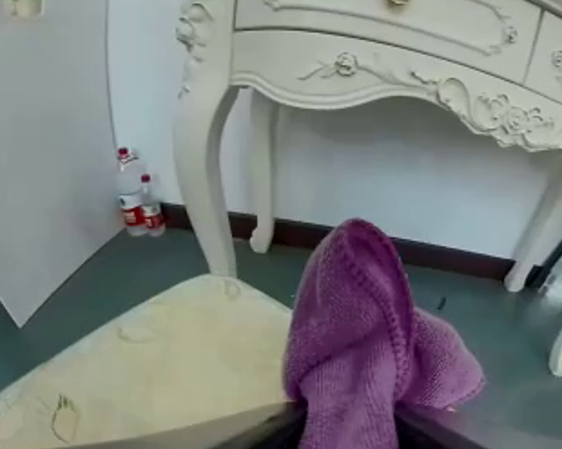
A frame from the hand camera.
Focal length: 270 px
> Depth of the spot at pixel (260, 67) from the viewer?
a) 35.8 cm
b) 3.4 cm
c) 7.4 cm
d) 16.3 cm
a
> Find how much deeper the spot at pixel (475, 299) is than the spot at pixel (370, 301) in this image.
a) 136.5 cm
b) 65.2 cm
c) 94.3 cm
b
> The purple knitted cloth @ (354, 328) vs the white ornate dressing table @ (434, 22): is the first one nearer the camera?
a) No
b) Yes
b
